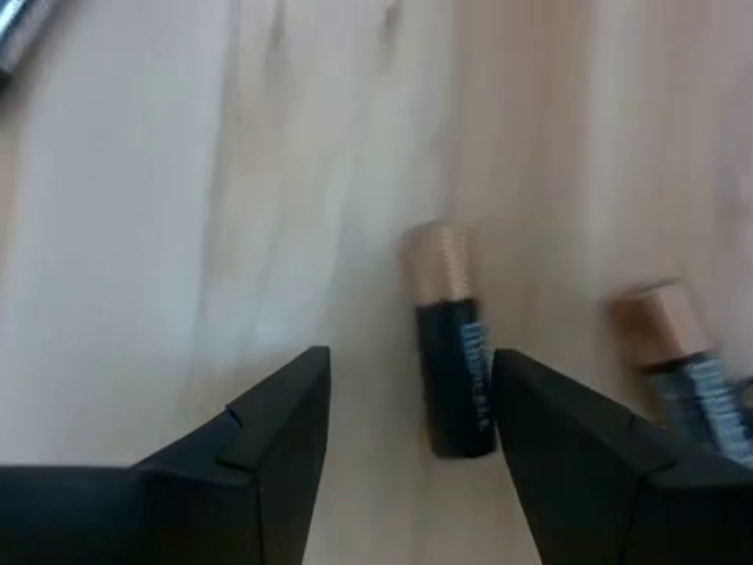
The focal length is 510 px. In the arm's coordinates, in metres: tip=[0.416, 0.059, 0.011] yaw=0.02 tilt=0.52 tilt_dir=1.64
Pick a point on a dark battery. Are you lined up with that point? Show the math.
Dark battery: pixel (455, 364)
Where the gripper would land: (415, 376)
Error right in the picture ≈ 0.008 m
Error up in the picture ≈ 0.002 m
Picture right, in the arm's axes = (cos(yaw), sin(yaw)) = (cos(0.02), sin(0.02)) = (1.000, 0.020)
Picture up, in the arm's axes = (-sin(yaw), cos(yaw)) = (-0.020, 1.000)
Move = error right × picture right + error up × picture up = 0.008 × (1.000, 0.020) + 0.002 × (-0.020, 1.000) = (0.008, 0.002) m
New position = tip + move = (0.416, 0.059) + (0.008, 0.002) = (0.424, 0.061) m
Length of the move = √(0.008² + 0.002²) = 0.008 m
Lined up (within 0.02 m)? 0.008 < 0.02, so yes
